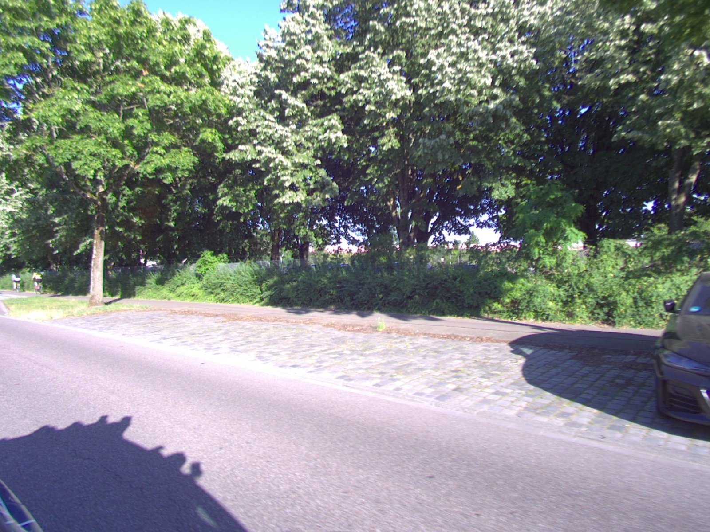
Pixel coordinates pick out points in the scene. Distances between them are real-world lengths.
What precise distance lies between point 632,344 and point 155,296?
2294cm

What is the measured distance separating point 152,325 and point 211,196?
11.3m

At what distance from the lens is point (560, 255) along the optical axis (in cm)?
1252

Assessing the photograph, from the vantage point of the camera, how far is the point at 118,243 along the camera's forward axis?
23.7m

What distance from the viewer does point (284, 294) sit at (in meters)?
17.7

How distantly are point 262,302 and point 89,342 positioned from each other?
798 centimetres

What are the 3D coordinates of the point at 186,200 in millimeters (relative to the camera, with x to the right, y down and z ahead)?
(-8388, -3192, 21754)

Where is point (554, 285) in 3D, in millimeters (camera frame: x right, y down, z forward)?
(5314, 507, 12024)

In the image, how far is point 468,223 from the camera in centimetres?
2948

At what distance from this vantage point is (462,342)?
375 inches

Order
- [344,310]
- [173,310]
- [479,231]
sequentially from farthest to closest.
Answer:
[479,231] → [173,310] → [344,310]

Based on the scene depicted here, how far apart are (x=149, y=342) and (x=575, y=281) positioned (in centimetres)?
1115

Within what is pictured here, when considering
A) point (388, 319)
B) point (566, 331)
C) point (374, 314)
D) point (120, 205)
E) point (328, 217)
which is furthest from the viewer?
point (328, 217)

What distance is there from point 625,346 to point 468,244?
6.82 m

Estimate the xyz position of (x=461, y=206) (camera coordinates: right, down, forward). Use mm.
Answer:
(6144, -3367, 25879)

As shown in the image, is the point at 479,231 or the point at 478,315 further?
the point at 479,231

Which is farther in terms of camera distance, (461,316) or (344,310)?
(344,310)

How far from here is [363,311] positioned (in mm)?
15117

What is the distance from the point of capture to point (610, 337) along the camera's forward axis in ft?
29.7

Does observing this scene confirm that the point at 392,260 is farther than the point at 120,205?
No

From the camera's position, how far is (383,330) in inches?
447

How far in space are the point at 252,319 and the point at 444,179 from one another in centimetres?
1029

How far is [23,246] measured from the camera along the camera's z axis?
34717 mm
